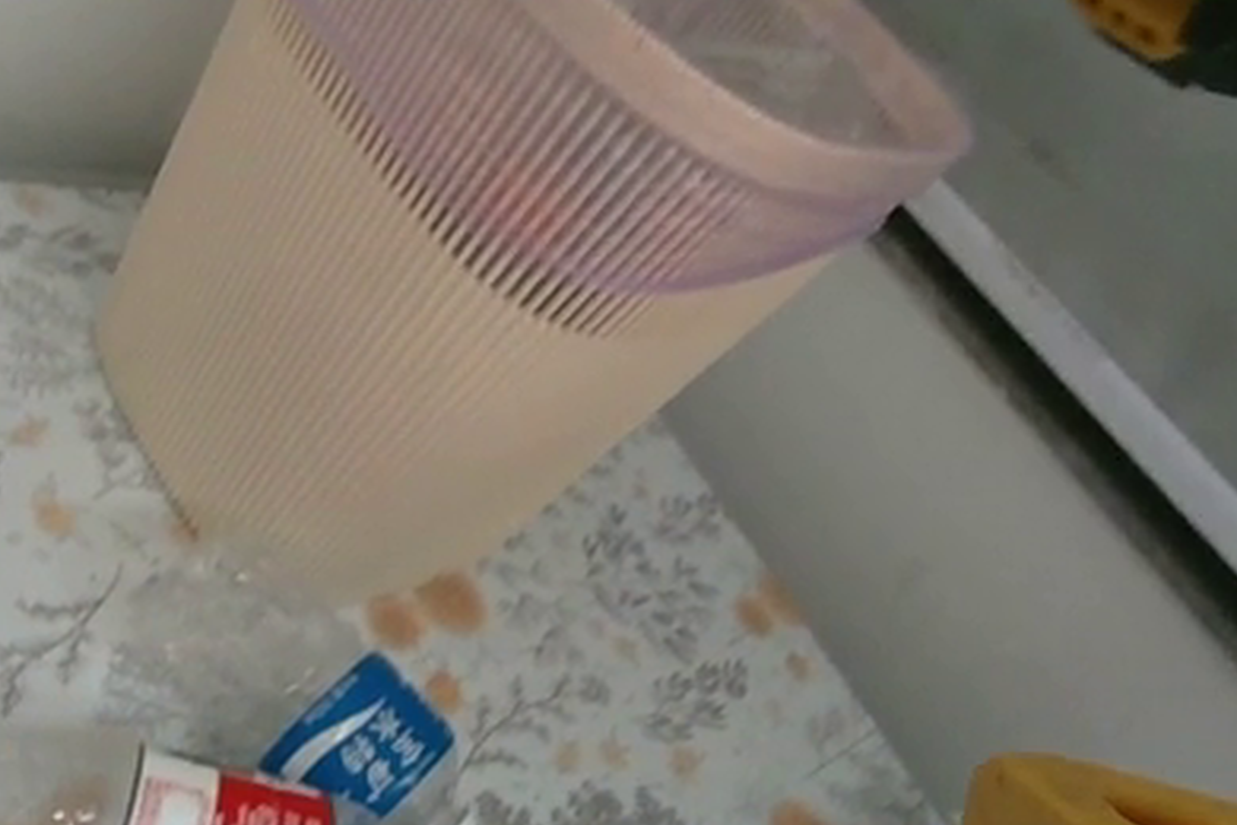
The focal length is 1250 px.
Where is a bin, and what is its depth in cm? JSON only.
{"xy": [394, 296], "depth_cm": 43.2}
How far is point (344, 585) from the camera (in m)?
0.54
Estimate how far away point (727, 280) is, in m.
0.44
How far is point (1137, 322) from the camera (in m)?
0.72
